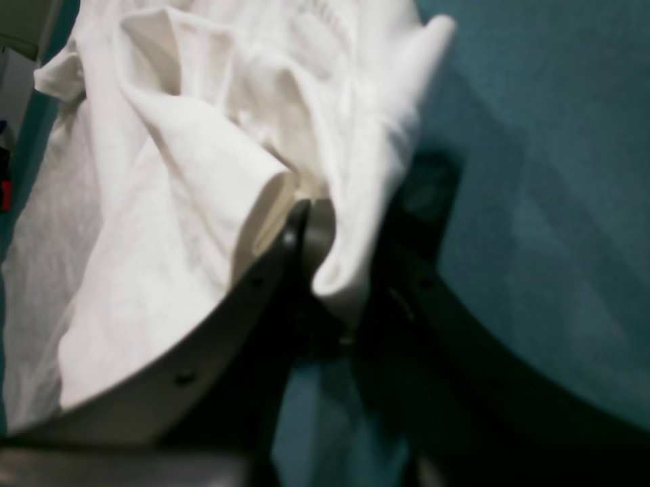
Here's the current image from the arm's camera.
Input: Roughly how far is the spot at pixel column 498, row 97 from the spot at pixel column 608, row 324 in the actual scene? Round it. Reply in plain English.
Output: They're about 7cm apart.
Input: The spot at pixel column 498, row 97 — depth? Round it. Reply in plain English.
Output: The camera is 11cm from the spot at pixel column 498, row 97.
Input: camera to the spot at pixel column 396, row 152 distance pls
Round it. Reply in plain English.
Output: It's about 9cm away.
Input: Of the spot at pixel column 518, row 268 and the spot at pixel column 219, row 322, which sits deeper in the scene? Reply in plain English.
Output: The spot at pixel column 518, row 268 is the farther one.
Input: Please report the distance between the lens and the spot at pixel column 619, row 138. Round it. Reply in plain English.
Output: I'd say 9cm.
